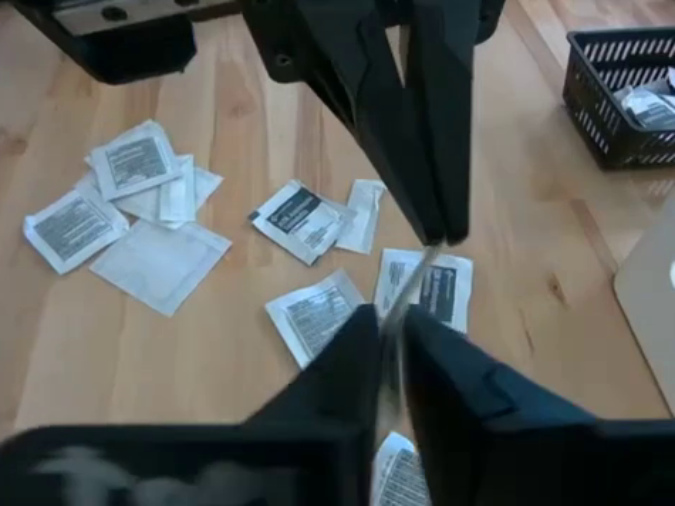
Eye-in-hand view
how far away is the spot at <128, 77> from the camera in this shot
6.1 inches
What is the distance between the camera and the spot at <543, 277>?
11.2 inches
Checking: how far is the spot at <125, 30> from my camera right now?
5.6 inches
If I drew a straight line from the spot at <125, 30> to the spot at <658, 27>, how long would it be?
15.2 inches
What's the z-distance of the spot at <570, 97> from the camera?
14.1 inches
